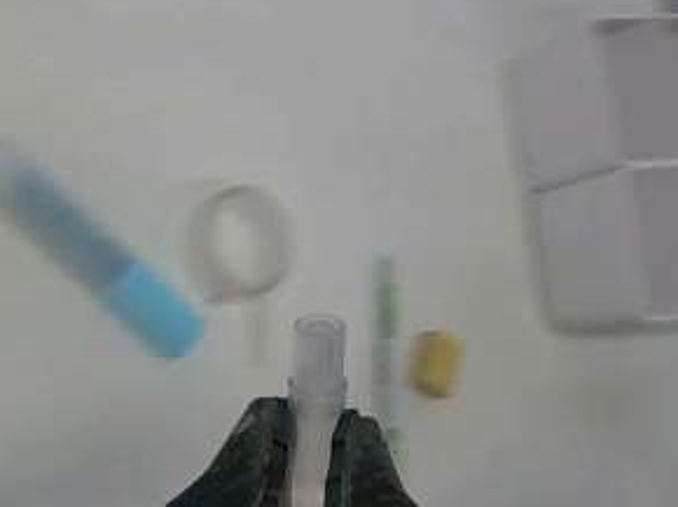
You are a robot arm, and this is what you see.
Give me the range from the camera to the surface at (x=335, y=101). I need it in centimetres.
50.7 cm
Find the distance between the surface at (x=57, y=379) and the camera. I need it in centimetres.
37.1 cm
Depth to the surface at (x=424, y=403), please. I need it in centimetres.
50.3 cm
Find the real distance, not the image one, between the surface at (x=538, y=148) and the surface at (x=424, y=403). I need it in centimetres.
19.1 cm
